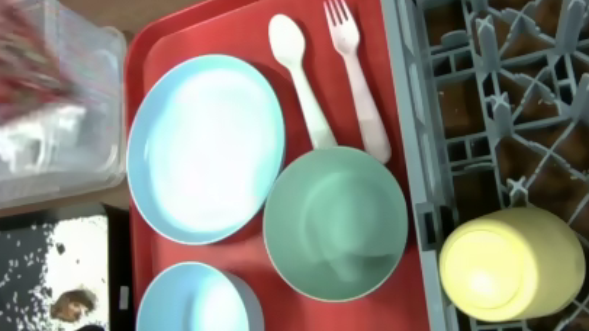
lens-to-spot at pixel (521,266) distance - 23.2 cm
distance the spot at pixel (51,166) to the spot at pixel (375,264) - 30.7 cm
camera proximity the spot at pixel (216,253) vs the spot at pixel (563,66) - The spot at pixel (563,66)
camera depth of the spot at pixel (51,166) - 45.0 cm
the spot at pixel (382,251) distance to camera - 38.2 cm
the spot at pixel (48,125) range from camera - 44.7 cm
